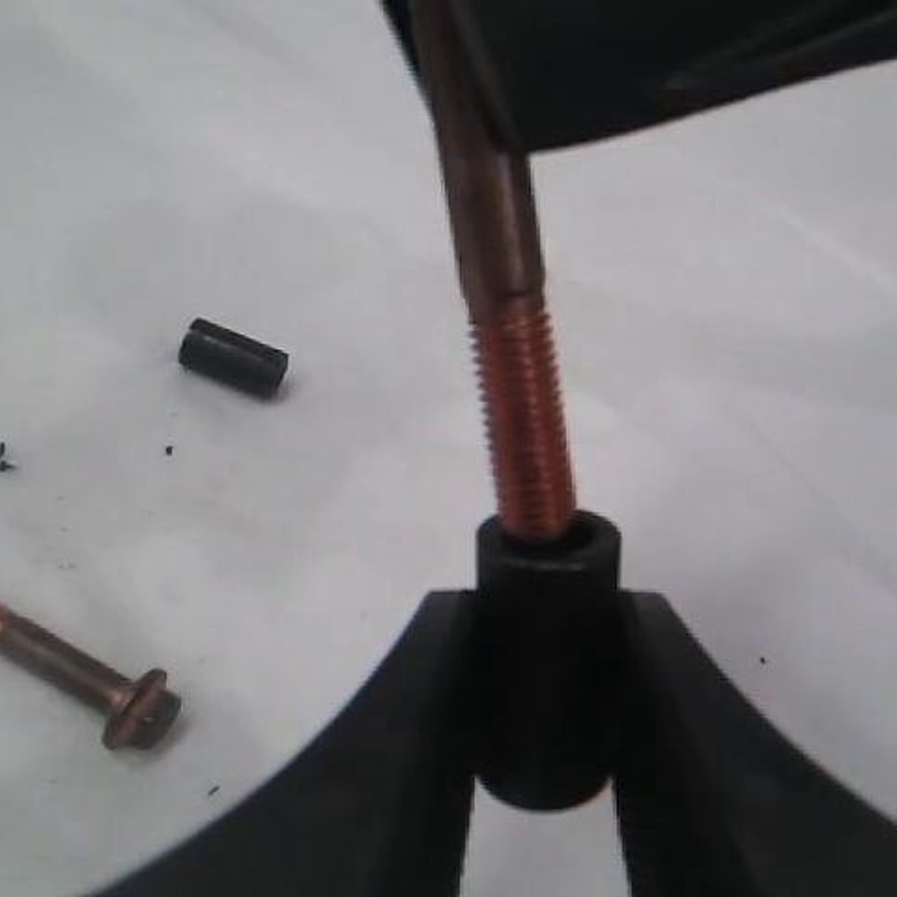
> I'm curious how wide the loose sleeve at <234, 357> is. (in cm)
1.9 centimetres.
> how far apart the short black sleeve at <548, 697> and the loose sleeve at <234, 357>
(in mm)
252 millimetres.
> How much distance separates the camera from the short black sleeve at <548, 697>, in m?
0.105 metres.
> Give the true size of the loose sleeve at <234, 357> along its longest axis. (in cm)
3.6 centimetres.
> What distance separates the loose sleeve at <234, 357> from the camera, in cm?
32.7 centimetres.
